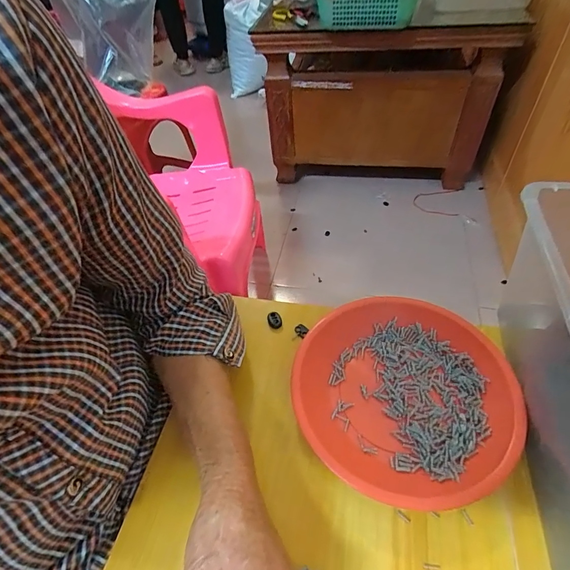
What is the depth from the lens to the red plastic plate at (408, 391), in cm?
33.4
